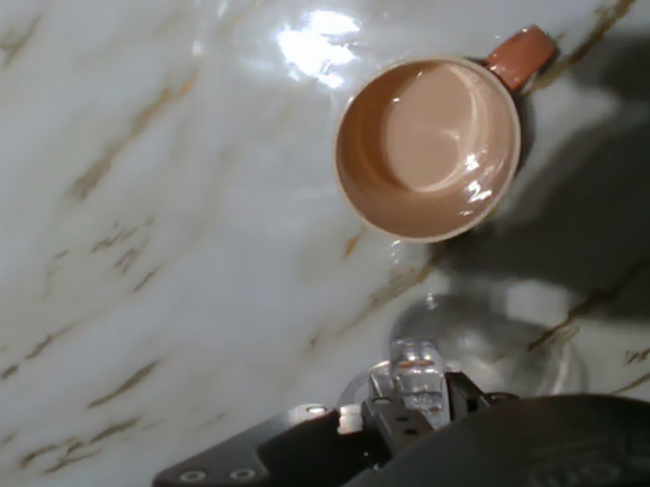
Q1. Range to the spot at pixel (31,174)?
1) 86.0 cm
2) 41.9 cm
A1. 2) 41.9 cm

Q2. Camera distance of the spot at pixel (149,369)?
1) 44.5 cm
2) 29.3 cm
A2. 1) 44.5 cm

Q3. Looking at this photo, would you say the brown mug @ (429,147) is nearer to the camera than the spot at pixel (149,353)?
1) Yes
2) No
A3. 1) Yes

